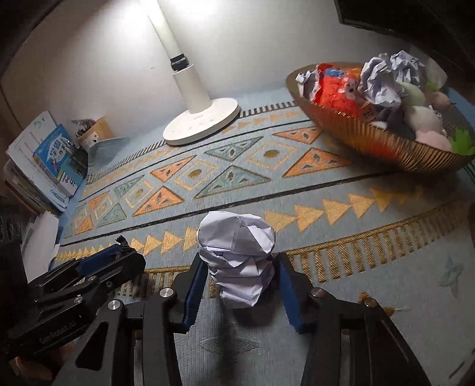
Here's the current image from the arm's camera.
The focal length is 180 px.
the crumpled white paper ball physical width:
4.2 centimetres
viewer distance to the woven basket:
10.2 centimetres
